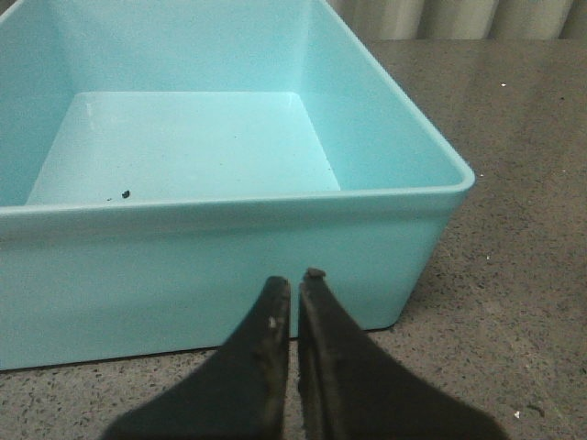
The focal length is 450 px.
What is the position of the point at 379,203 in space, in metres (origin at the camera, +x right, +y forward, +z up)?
(0.034, 0.178, 0.000)

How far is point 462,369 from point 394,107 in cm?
14.3

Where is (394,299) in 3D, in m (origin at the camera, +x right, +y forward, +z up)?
(0.050, 0.226, -0.049)

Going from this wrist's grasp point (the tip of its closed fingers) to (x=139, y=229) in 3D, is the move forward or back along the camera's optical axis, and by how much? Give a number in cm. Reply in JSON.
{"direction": "forward", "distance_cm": 4.9}

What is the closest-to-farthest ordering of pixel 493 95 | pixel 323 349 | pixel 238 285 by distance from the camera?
pixel 323 349, pixel 238 285, pixel 493 95

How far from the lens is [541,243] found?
319 millimetres

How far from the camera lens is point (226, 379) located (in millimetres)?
66

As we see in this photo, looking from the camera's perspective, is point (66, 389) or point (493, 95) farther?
point (493, 95)

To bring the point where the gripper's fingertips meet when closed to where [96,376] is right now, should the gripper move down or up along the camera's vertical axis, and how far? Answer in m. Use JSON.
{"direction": "down", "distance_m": 0.050}

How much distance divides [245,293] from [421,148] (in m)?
0.109

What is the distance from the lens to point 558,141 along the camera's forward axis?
17.44 inches

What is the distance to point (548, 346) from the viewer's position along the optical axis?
0.250 m

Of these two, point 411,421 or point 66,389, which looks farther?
point 66,389

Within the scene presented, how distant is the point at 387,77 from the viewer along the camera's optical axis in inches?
10.40

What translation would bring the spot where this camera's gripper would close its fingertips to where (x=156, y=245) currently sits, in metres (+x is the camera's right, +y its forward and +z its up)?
(-0.052, 0.056, 0.017)

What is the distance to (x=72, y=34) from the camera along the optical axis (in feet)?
1.308

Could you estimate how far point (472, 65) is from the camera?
1.942 feet

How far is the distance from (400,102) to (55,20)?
0.314 metres

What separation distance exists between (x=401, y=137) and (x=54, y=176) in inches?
9.63

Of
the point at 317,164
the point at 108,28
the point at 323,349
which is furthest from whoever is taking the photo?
the point at 108,28

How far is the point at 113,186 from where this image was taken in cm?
32.3

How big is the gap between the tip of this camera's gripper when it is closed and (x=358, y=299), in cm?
10.9

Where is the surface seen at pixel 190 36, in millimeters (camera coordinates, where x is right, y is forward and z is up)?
(-95, 416, 152)

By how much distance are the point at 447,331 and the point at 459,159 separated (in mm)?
107

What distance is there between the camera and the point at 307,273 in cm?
19.9

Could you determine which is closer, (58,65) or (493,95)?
(58,65)

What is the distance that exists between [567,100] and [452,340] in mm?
406
